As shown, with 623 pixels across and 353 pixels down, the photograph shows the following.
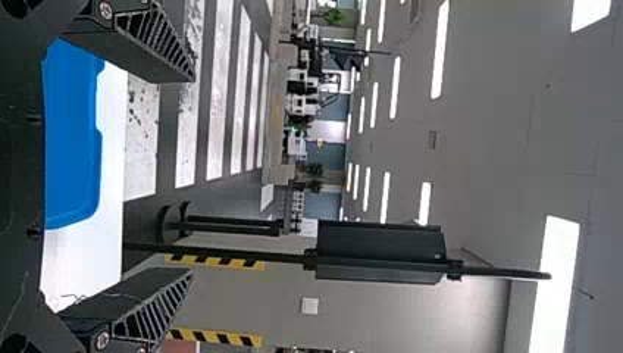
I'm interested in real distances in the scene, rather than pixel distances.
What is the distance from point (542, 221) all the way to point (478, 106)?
4.762 ft

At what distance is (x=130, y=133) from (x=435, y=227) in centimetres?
187.5

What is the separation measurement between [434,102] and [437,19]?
1.232m

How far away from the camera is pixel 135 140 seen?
1968 millimetres

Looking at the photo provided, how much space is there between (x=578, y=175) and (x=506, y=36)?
1530 millimetres

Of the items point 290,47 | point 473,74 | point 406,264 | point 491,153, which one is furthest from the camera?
point 290,47

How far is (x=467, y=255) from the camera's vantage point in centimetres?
303.6

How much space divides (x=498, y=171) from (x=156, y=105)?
9.104 feet

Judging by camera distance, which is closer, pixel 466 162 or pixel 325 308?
pixel 325 308

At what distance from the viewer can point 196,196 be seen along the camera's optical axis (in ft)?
10.066

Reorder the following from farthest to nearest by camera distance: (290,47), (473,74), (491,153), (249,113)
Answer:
1. (290,47)
2. (249,113)
3. (473,74)
4. (491,153)

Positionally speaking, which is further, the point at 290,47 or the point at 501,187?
the point at 290,47

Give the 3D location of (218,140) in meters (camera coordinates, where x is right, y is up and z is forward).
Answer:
(-1.060, 0.394, 3.598)

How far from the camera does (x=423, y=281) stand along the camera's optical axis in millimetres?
1801

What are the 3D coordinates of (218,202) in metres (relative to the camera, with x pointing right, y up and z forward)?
(-1.121, -0.323, 3.809)

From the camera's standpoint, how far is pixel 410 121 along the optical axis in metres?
5.414

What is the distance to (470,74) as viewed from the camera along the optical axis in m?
3.408

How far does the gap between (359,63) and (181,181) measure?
5.326 metres

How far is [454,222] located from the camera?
3502 millimetres

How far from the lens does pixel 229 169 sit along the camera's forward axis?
417.6cm

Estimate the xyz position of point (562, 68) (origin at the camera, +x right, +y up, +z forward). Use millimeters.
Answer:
(1654, 708, 2082)

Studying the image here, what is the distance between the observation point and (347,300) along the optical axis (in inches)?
97.25

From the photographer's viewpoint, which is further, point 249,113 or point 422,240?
point 249,113
